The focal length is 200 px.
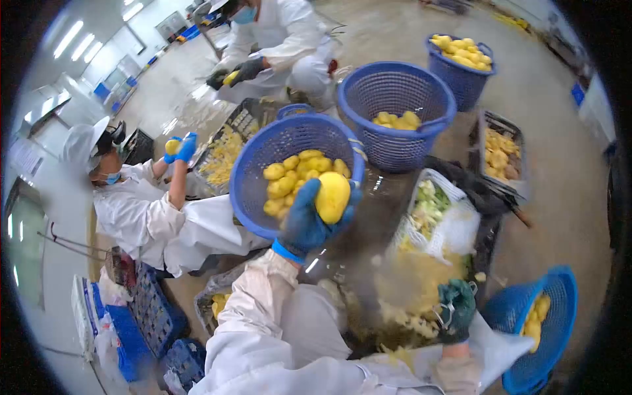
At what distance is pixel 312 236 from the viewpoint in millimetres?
359

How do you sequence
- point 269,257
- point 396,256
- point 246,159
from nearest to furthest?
1. point 269,257
2. point 396,256
3. point 246,159

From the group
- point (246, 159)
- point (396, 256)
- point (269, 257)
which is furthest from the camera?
point (246, 159)

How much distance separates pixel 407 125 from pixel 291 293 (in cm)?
93.8

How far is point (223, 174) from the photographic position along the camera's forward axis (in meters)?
0.886

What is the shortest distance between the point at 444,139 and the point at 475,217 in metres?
0.433

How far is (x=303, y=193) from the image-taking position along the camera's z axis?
34.3cm

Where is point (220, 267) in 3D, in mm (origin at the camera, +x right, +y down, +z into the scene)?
(-560, 386, 1060)

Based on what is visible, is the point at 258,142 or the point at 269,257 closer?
the point at 269,257

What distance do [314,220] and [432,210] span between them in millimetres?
424

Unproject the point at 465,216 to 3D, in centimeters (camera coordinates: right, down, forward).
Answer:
(46.7, 4.6, 50.6)

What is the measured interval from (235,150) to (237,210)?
42.7 centimetres

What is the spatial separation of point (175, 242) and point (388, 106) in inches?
43.35

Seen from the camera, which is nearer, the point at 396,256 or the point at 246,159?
the point at 396,256

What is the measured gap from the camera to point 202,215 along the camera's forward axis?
56.0 cm

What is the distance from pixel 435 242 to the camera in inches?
20.64

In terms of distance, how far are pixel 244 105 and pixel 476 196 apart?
111.2 cm

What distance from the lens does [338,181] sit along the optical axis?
343 millimetres

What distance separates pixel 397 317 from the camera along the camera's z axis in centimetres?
42.5

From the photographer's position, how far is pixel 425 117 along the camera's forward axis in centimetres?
83.0

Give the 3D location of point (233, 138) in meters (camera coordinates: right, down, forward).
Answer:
(-0.412, -0.318, 0.923)

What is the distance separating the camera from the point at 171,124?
6.487m
